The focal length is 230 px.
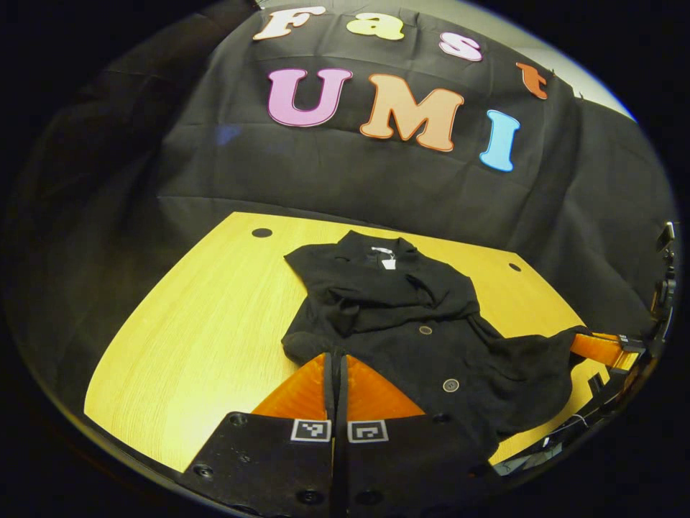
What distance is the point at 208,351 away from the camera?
225 millimetres

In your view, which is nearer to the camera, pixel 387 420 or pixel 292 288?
pixel 387 420

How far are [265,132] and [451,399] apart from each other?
918 mm

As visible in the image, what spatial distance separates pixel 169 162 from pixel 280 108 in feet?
1.64

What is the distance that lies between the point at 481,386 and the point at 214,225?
3.252ft

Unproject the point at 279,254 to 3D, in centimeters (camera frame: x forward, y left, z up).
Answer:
(47.3, 13.9, 1.1)

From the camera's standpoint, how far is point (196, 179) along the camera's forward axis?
2.284 feet

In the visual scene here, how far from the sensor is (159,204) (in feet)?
2.24

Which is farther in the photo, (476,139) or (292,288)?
(476,139)

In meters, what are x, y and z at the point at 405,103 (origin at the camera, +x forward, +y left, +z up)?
(0.575, -0.207, 0.593)

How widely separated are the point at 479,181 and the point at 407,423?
0.89 meters

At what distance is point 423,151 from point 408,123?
0.12m

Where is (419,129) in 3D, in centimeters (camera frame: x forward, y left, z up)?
(62.5, -25.4, 49.8)

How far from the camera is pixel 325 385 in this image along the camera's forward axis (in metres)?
0.10

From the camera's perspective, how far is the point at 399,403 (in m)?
0.08

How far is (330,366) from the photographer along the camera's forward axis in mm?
120

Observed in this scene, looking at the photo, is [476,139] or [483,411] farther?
[476,139]

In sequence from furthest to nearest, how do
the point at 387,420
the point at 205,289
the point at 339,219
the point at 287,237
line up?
the point at 339,219 > the point at 287,237 > the point at 205,289 > the point at 387,420

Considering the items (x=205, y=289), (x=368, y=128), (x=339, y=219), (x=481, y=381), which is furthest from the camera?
(x=339, y=219)

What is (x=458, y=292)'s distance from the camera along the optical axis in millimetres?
388

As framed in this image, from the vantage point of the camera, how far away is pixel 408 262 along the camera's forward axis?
1.634 feet

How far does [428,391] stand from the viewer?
216 millimetres

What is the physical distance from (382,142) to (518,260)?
2.440 ft
